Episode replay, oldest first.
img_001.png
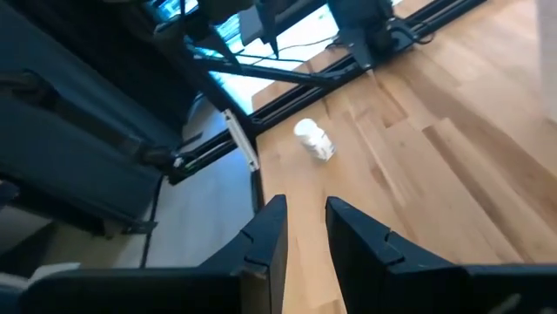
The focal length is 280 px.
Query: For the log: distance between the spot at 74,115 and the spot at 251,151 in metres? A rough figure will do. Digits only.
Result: 0.42
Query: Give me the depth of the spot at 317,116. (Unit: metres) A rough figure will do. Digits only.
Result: 0.64
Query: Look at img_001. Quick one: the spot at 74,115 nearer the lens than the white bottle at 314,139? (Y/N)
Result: N
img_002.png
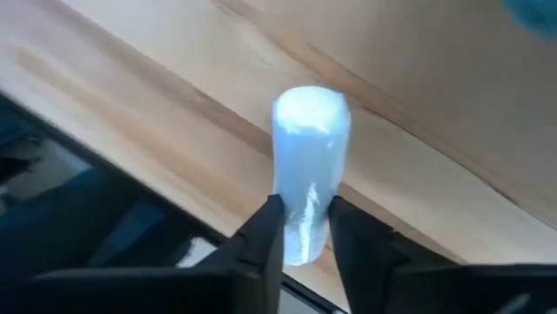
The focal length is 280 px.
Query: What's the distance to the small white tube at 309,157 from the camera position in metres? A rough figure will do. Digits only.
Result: 0.10
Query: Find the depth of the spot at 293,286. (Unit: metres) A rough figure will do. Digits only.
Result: 0.19
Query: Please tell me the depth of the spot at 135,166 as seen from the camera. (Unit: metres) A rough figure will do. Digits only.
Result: 0.18
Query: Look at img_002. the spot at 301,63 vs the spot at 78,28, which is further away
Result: spot at 78,28
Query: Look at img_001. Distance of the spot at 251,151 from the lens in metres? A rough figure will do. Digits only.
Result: 0.66
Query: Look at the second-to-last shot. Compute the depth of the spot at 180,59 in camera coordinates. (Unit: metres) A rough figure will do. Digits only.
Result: 0.55
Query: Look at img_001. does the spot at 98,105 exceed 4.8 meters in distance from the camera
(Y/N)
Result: N
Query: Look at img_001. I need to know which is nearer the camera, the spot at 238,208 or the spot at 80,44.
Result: spot at 238,208
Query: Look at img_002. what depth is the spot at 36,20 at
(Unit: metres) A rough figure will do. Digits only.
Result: 0.14
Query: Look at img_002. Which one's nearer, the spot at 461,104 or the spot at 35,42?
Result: spot at 461,104
